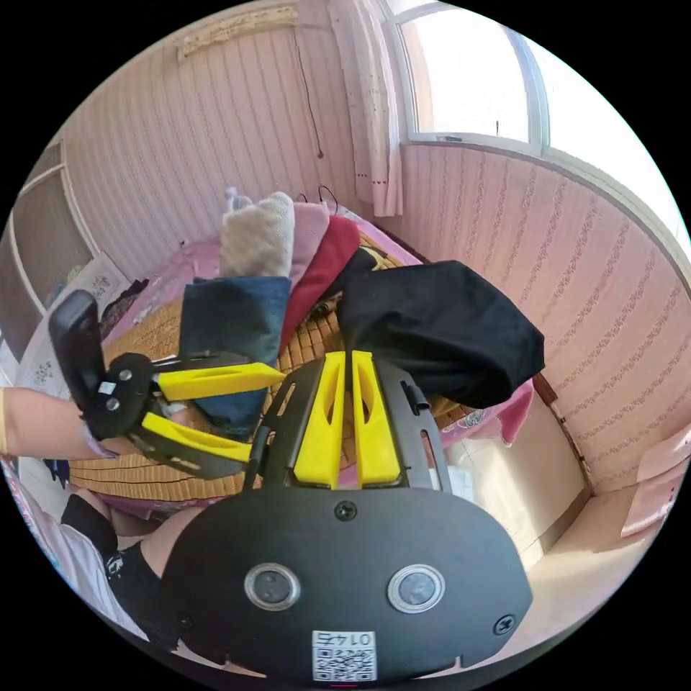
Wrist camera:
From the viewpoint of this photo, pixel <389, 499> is 1.8 in away.
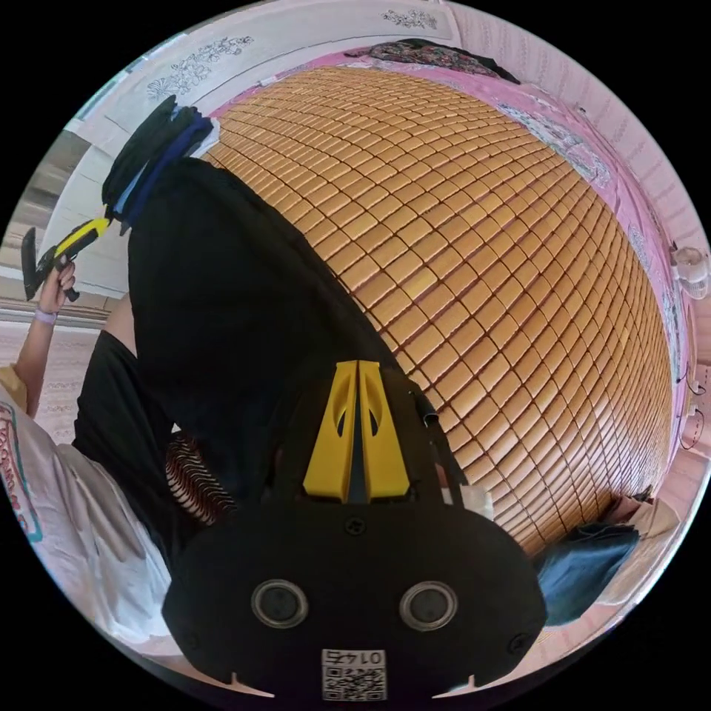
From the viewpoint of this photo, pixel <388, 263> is 7.9 in away.
